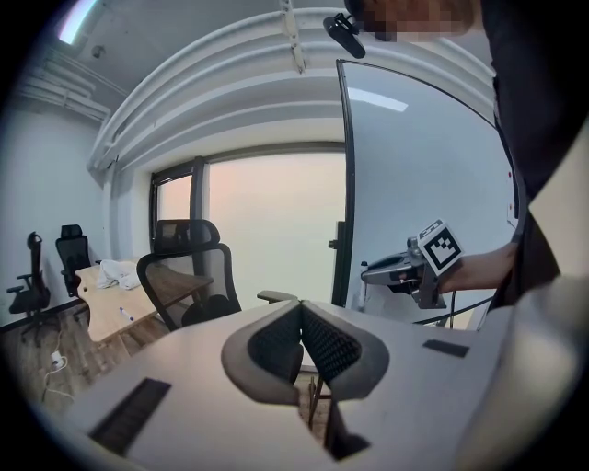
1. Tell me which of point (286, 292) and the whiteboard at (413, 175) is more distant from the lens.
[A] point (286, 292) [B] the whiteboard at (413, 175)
[A] point (286, 292)
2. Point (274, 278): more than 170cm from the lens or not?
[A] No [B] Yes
[A] No
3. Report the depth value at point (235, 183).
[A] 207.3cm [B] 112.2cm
[B] 112.2cm
